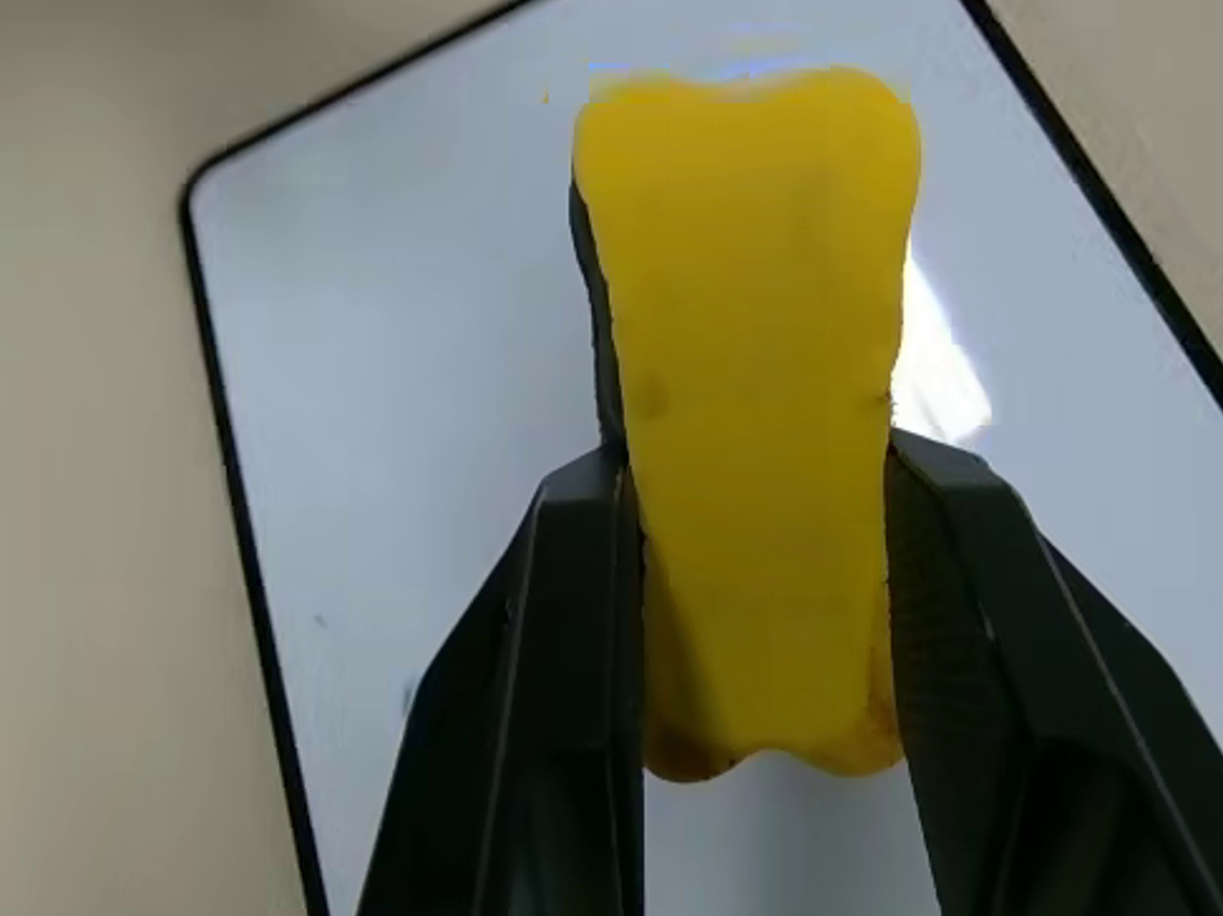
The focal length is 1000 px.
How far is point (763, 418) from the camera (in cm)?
8.8
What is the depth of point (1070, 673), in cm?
6.5
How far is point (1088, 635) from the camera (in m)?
0.068
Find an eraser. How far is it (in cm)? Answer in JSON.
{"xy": [746, 388], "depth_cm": 8.8}
